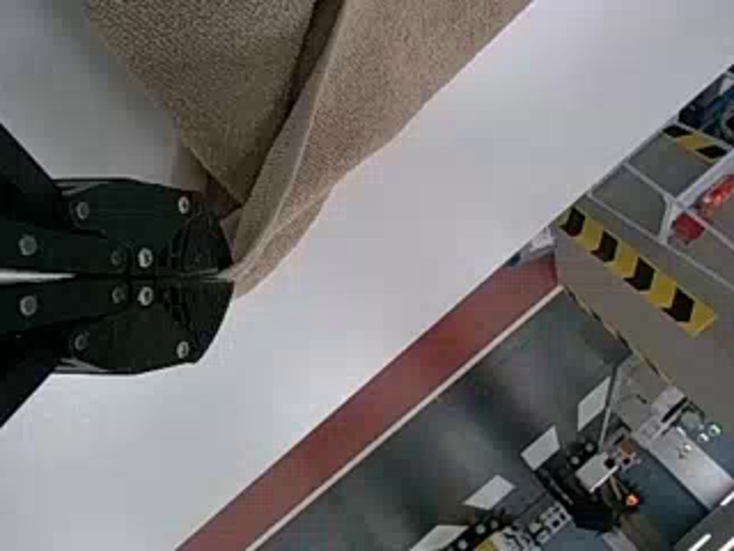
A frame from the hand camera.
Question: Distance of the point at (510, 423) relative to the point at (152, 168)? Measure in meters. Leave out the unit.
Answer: 4.81

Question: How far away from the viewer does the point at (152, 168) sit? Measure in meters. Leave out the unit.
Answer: 0.24

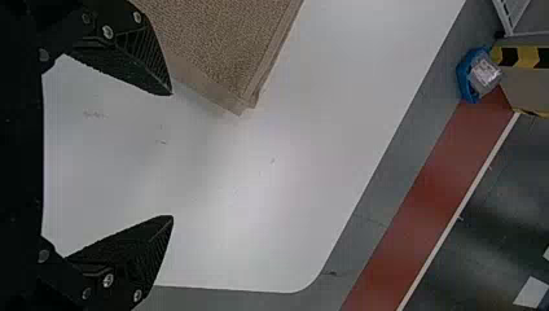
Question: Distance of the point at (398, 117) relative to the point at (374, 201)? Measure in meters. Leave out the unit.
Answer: 1.52

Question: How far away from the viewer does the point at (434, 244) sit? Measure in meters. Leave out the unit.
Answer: 2.43

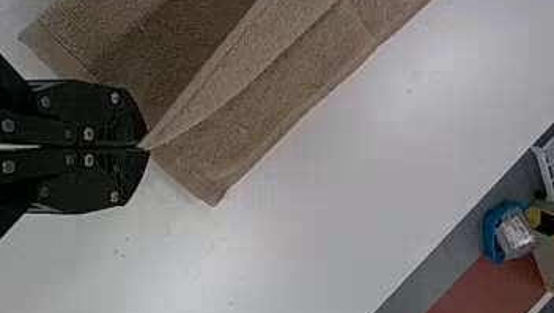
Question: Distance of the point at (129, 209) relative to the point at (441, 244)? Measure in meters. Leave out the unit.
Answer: 1.82

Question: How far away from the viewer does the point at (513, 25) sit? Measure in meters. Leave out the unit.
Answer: 0.36

